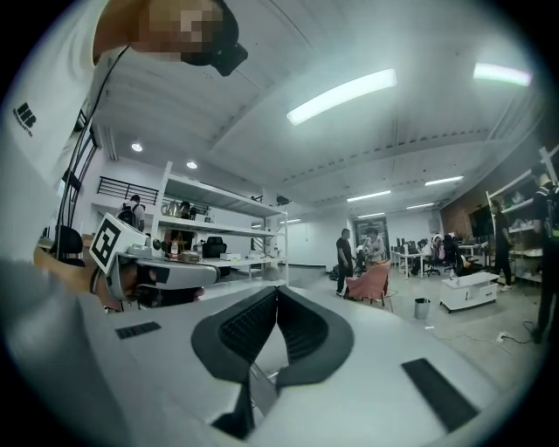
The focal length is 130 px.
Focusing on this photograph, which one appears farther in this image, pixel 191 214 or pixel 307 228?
pixel 307 228

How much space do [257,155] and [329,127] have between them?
1.447m

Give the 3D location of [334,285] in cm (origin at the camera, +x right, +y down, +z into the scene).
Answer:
(177.0, 199.8, 366.8)

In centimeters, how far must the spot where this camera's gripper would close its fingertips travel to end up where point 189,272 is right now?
9.7

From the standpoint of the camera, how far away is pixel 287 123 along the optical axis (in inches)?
67.12

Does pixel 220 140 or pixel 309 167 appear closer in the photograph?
pixel 220 140

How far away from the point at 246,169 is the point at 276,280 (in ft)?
7.617

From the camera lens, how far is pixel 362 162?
2241 millimetres

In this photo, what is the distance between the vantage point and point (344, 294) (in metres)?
2.519

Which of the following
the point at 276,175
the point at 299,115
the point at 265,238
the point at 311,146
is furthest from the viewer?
the point at 276,175

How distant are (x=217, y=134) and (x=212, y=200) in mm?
1145

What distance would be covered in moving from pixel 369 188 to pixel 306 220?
317.4cm

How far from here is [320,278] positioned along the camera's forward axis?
4.716m

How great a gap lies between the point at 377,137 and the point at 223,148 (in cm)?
282.6

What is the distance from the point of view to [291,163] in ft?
9.013

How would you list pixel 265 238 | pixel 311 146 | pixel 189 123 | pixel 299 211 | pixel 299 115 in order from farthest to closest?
pixel 299 211 → pixel 265 238 → pixel 311 146 → pixel 189 123 → pixel 299 115

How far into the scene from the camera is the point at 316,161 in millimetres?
2649

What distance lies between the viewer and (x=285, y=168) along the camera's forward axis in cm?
291.3

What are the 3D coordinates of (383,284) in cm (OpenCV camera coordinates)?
(175.5, 103.6, 171.2)

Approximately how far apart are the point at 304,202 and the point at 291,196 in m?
0.794

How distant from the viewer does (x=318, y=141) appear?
206.4 centimetres

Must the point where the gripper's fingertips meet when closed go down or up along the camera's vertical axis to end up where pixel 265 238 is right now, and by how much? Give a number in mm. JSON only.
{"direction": "down", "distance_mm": 312}

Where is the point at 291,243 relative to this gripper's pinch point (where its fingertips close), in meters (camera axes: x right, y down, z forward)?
(0.670, 1.019, 6.407)

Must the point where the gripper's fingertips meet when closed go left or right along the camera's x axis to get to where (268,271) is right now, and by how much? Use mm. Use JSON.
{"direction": "left", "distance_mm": 170}

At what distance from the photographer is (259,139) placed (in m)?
2.027

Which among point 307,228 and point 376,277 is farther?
point 307,228

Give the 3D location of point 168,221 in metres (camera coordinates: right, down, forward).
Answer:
(-1.049, -0.005, 1.041)
